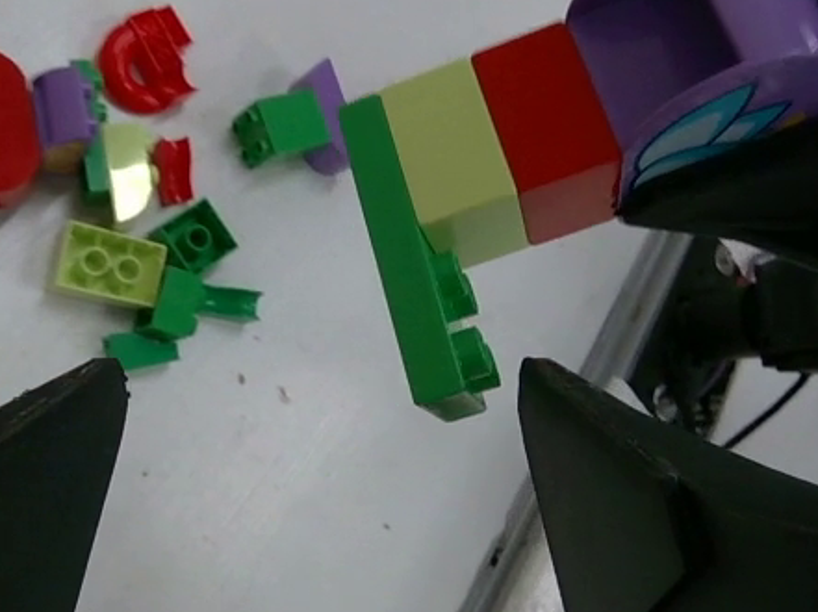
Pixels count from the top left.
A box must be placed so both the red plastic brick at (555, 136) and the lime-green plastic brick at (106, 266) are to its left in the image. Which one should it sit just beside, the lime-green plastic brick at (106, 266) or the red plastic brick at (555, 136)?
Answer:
the red plastic brick
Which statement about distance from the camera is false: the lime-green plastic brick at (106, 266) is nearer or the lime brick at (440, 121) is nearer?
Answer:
the lime-green plastic brick is nearer
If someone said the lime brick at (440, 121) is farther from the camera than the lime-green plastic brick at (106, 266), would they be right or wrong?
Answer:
wrong
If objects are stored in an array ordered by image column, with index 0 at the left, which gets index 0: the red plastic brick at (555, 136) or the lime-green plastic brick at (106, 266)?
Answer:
the lime-green plastic brick
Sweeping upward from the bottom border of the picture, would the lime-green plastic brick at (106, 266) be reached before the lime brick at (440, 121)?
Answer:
yes
